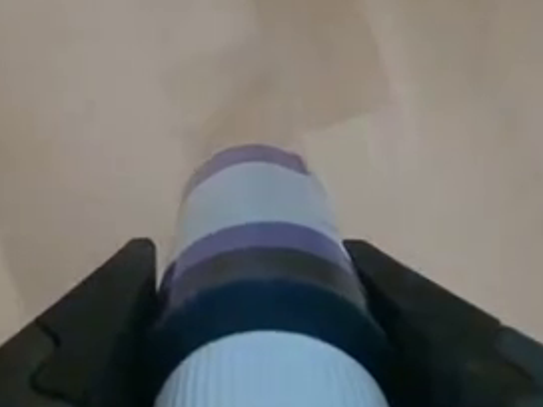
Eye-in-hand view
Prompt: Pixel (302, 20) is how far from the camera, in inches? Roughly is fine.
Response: About 11 in from the camera.

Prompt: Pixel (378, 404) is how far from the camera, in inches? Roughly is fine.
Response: About 3 in from the camera.

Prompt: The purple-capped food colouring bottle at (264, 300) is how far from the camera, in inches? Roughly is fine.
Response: About 3 in from the camera.

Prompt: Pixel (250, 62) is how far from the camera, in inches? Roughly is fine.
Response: About 11 in from the camera.

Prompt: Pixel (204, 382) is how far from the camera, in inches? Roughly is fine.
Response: About 3 in from the camera.

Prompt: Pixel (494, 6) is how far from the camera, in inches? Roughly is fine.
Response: About 12 in from the camera.

